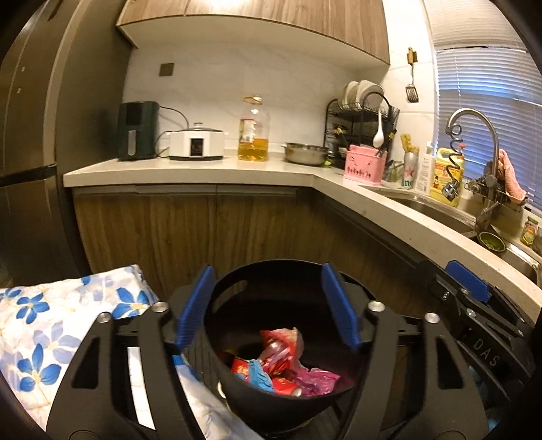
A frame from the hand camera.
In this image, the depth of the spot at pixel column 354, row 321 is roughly 0.073 m.
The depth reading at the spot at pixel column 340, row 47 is 0.823 m.
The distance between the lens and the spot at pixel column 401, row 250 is 0.367 m.
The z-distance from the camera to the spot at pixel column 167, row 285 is 0.763 m.
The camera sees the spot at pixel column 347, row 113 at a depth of 1.081 m.
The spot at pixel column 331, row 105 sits 1.199 m from the camera.
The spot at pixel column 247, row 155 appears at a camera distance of 1.001 m.
